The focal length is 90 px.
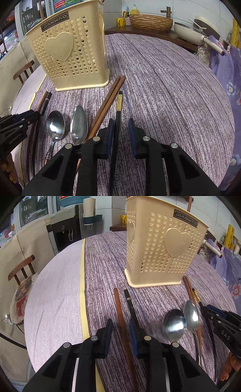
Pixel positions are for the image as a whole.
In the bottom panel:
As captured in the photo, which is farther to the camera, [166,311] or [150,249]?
[166,311]

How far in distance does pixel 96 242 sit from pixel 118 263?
17.1cm

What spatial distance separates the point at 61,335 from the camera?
0.364ft

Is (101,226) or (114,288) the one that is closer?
(114,288)

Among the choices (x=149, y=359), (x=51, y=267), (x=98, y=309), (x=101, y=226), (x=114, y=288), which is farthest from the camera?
(x=101, y=226)

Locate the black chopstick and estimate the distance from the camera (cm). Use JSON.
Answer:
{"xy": [130, 304], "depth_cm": 14.7}

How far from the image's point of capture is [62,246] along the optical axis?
655mm

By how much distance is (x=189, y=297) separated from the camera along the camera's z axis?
163mm

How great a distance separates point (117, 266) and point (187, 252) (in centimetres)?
15.9

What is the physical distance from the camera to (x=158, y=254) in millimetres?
119

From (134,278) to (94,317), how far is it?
0.094 meters

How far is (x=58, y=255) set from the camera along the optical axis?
0.266m

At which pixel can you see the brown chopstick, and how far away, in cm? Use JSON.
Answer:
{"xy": [119, 307], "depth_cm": 14.5}

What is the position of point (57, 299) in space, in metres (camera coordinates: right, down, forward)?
(-0.125, 0.005, 0.150)

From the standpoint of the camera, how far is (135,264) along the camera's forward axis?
135 mm

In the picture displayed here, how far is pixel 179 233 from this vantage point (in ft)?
0.287

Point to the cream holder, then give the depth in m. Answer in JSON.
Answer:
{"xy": [159, 245], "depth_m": 0.107}

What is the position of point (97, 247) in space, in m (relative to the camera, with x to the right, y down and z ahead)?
(-0.079, -0.170, 0.280)

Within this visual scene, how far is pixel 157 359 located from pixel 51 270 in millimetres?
309

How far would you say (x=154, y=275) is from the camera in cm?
15.6
